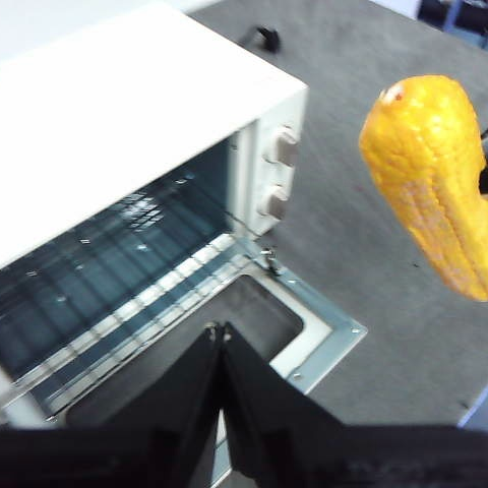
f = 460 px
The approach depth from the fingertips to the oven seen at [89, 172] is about 9.0 inches.
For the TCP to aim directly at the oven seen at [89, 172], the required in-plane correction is 3.8 inches to the left and 0.1 inches up.
